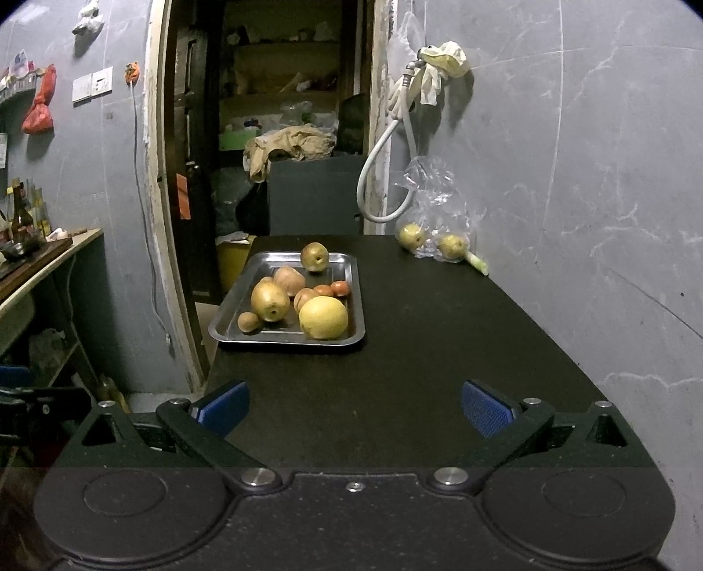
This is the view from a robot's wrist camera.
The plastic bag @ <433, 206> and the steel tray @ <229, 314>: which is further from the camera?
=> The plastic bag.
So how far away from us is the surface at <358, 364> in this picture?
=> About 39.1 cm.
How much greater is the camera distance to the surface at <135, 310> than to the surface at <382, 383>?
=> About 69.7 cm.
